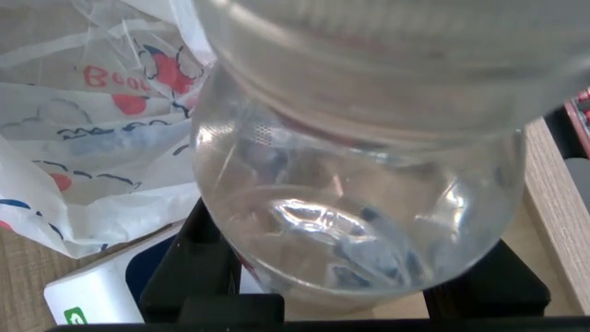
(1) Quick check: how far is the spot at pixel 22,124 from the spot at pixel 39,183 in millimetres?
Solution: About 76 millimetres
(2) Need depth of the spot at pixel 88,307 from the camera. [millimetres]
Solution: About 145 millimetres
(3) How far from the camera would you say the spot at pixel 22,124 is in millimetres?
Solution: About 177 millimetres
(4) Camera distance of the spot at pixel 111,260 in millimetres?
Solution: About 144 millimetres
